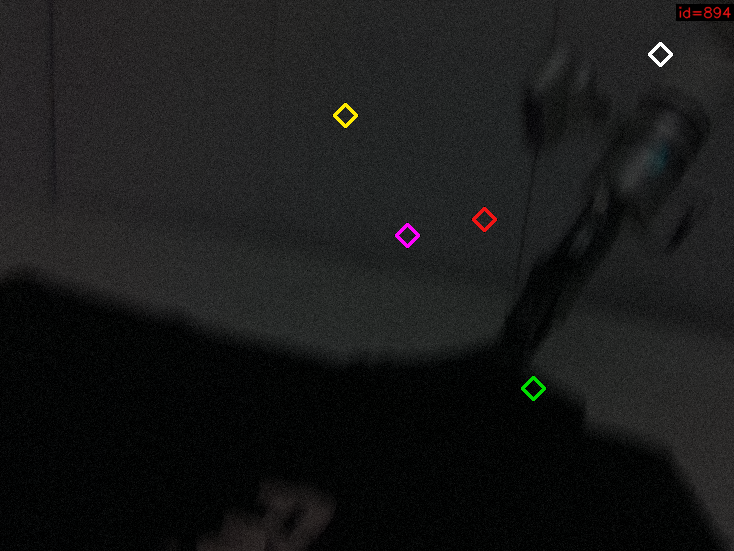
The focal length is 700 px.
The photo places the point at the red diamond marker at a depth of 86.8 centimetres.
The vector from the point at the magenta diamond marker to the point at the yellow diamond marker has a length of 17.6 centimetres.
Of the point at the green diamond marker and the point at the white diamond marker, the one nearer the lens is the point at the green diamond marker.
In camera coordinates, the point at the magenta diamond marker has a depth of 91.2 centimetres.
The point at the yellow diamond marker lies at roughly 90.7 centimetres from the camera.
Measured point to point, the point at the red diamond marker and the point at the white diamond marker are 26.1 centimetres apart.
